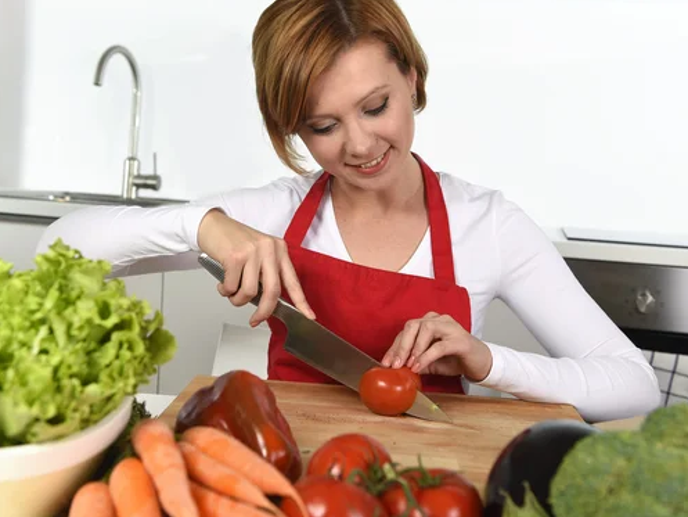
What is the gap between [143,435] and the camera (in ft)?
2.43

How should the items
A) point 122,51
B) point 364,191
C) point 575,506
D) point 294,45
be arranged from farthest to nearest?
point 122,51
point 364,191
point 294,45
point 575,506

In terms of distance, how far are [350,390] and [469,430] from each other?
219 mm

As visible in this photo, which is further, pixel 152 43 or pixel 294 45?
pixel 152 43

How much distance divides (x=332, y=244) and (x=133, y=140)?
1.41 meters

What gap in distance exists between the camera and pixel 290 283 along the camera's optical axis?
3.74ft

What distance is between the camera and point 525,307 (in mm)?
1482

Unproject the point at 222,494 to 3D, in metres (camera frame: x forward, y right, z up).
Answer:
(0.71, -0.11, -0.20)

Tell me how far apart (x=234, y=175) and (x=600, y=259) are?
1.27 metres

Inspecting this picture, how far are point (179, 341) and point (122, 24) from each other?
124 cm

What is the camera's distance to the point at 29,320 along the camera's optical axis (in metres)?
0.67

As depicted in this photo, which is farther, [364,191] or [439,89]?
[439,89]

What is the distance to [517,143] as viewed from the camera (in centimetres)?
265

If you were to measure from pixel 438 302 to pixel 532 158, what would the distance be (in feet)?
4.53

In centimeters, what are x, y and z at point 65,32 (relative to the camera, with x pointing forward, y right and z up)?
(288, -99, 80)

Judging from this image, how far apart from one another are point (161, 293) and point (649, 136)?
5.22 feet

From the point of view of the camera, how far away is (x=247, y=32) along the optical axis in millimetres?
2771

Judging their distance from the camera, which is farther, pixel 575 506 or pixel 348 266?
pixel 348 266

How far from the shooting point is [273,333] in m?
1.50

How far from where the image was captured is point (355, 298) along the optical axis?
4.61ft

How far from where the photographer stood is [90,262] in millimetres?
784

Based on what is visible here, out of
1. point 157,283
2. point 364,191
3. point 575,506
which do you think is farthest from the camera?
point 157,283

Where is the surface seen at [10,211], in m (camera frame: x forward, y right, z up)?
(2.30, -0.94, 0.13)
